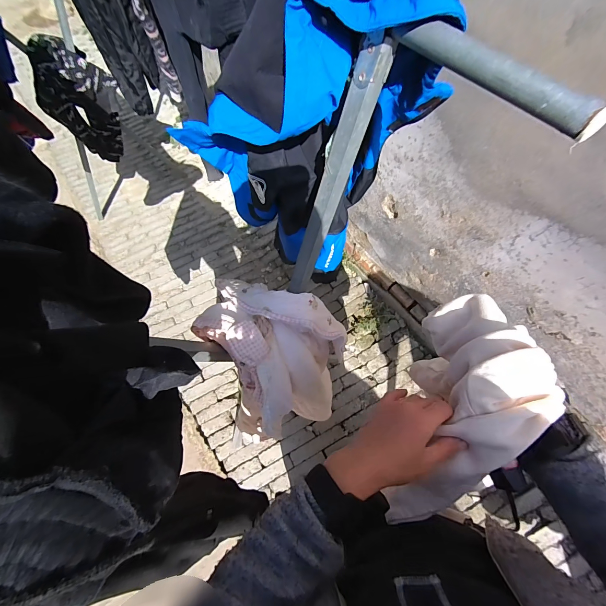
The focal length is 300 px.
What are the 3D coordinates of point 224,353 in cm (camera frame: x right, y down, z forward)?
(-14.4, 9.3, 55.5)

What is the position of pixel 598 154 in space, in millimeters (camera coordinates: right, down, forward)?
(547, -274, 558)

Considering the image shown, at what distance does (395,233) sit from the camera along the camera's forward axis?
116.8 cm

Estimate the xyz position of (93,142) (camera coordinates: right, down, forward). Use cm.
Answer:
(-96.1, -73.4, 138.3)

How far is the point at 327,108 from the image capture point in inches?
12.86

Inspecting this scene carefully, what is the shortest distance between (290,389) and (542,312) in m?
0.735

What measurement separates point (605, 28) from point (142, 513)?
85.5 centimetres

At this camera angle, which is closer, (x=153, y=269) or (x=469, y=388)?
(x=469, y=388)

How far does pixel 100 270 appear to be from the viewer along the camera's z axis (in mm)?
566

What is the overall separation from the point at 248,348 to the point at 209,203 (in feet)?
4.934

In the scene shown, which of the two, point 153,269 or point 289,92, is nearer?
point 289,92

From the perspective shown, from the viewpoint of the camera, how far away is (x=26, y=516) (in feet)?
0.533

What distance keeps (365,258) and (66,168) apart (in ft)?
6.574

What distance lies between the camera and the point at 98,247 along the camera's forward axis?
1658 mm

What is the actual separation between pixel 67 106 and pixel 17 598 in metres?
1.646

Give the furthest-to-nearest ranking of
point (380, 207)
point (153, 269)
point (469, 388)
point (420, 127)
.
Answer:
point (153, 269) → point (380, 207) → point (420, 127) → point (469, 388)

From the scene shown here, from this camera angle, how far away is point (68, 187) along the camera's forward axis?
185.4cm

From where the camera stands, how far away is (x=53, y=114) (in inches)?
48.81

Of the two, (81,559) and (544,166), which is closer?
(81,559)

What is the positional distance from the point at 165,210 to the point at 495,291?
1.750 meters

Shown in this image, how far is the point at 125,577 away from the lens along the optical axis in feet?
1.059

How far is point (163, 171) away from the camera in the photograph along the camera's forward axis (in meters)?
1.930

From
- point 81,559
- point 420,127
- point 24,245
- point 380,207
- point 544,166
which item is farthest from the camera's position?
point 380,207
